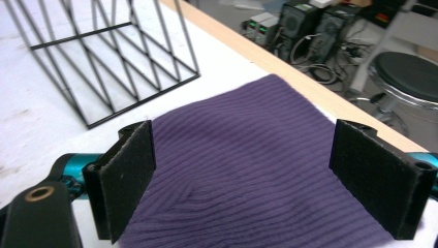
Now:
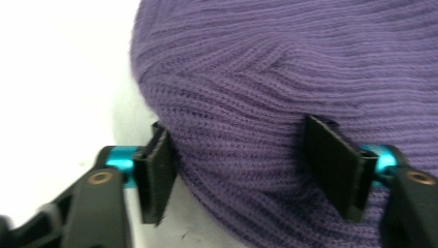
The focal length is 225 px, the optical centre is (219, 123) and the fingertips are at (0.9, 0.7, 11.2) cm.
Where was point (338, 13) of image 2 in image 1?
[220, 153]
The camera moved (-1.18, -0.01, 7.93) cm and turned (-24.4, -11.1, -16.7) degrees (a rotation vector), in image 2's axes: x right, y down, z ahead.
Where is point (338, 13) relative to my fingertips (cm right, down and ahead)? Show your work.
Same point in image 1: (220, 153)
Lens distortion: small
Without the rotation = (220, 153) rotated by (24.4, 11.1, 16.7) degrees = (270, 62)
Disparity in x = 270 - 338 = -68 px
Pixels from centre = 270 - 219 = 51 px
Depth = (focal length * move right - pixels from centre * move ahead) / disparity = (225 * (-1.18) - 51 * 7.93) / (-68) = (-265.5 - 404.43) / (-68) = -669.93 / (-68) = 9.9 cm
Right of the camera = (x - centre x) * depth / focal length = (338 - 219) * 9.9 / 225 = 5.2 cm
Down from the camera = (y - centre y) * depth / focal length = (13 - 123) * 9.9 / 225 = -4.8 cm
Offset = (right, down, depth) - fingertips = (5.2, -4.8, 9.9) - (0.9, 0.7, 11.2) = (4.3, -5.5, -1.3) cm
Between the fingers? no
